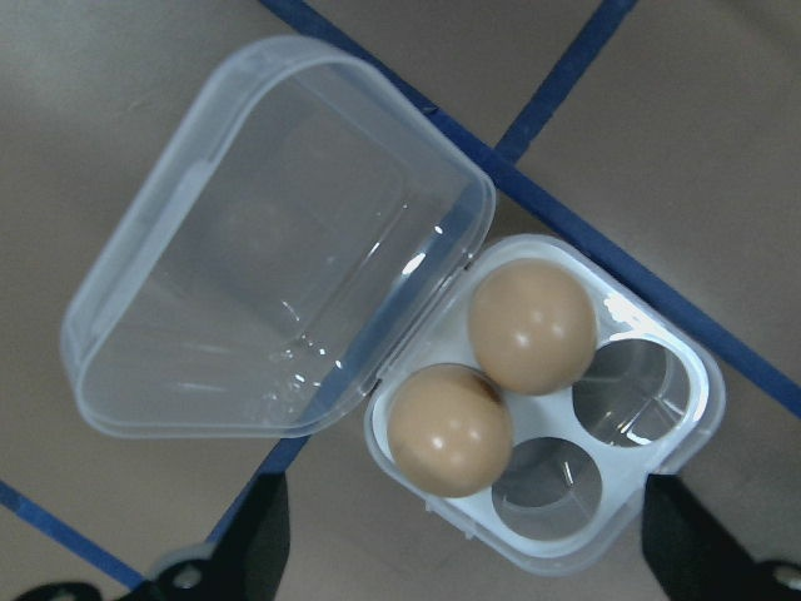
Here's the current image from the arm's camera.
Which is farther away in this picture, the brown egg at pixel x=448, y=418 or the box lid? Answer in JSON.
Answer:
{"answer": "box lid"}
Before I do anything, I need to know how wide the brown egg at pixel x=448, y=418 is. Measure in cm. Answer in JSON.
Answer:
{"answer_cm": 3.9}
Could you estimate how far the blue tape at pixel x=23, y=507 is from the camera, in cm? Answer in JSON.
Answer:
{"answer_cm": 25.3}
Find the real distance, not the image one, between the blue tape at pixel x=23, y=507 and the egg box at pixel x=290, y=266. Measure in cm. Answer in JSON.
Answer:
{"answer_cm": 16.3}
